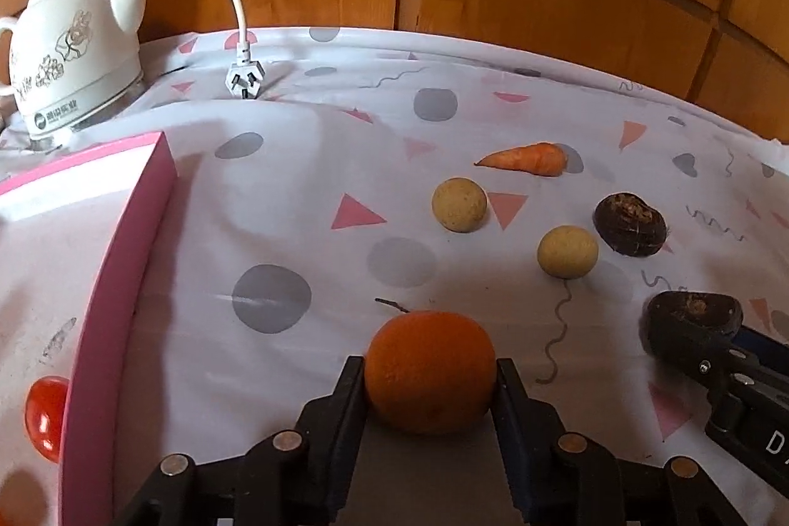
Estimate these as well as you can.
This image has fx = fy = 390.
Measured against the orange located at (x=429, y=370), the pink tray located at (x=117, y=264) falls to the left in the image.
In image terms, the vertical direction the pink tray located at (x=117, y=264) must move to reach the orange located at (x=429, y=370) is down.
